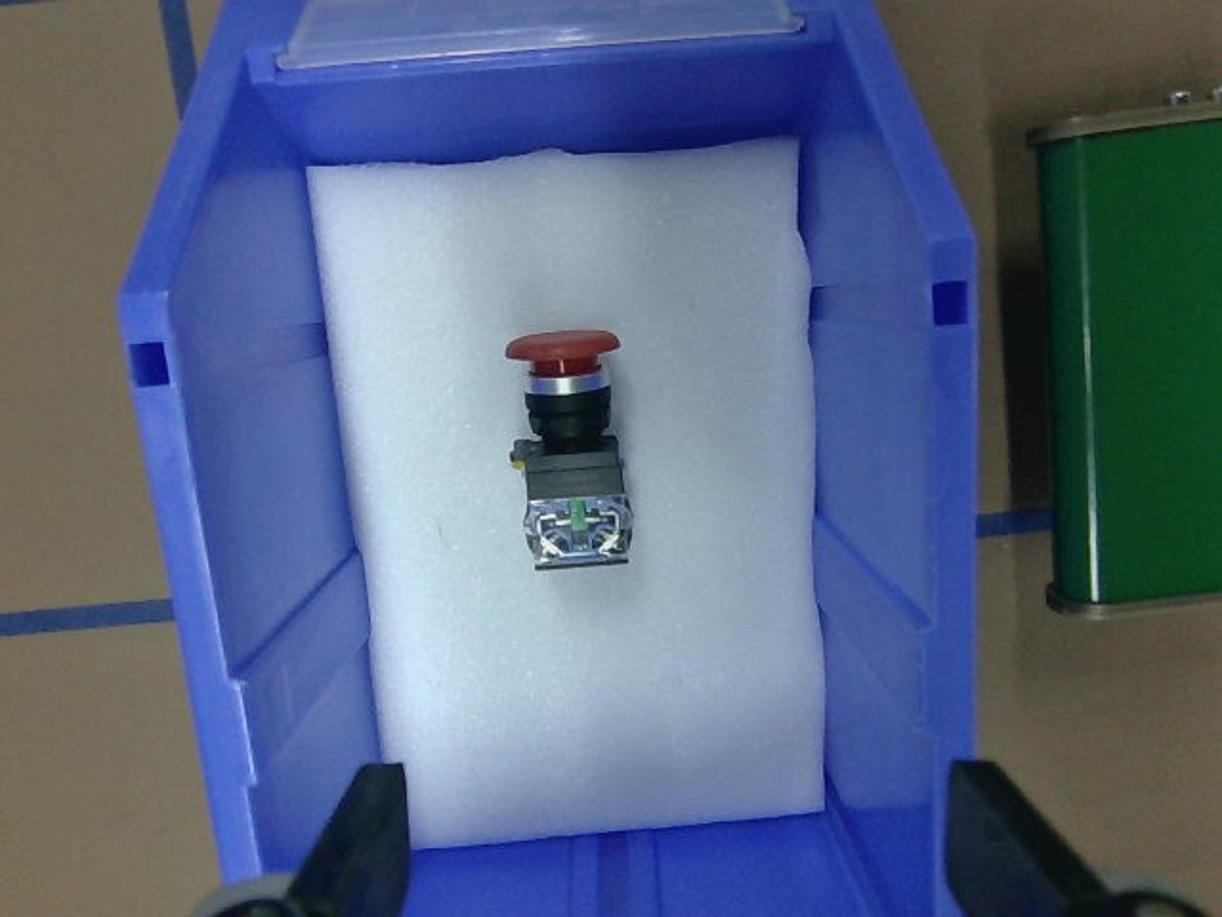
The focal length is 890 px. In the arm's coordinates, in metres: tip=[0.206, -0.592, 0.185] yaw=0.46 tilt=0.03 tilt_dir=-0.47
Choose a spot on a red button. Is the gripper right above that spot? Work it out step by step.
Red button: at (558, 352)
Spot straight below the gripper: (643, 548)
Error right in the picture ~ -0.028 m
Error up in the picture ~ 0.075 m
Picture right, in the arm's axes = (cos(yaw), sin(yaw)) = (cos(0.46), sin(0.46)) = (0.896, 0.444)
Picture up, in the arm's axes = (-sin(yaw), cos(yaw)) = (-0.444, 0.896)
Move = error right * picture right + error up * picture up = -0.028 * (0.896, 0.444) + 0.075 * (-0.444, 0.896) = (-0.058, 0.055) m
Goal = tip + move = (0.206, -0.592) + (-0.058, 0.055) = (0.148, -0.537) m
Length of the move = sqrt((-0.058)**2 + 0.055**2) = 0.080 m
Lined up (within 0.02 m)? 0.080 >= 0.02, so no
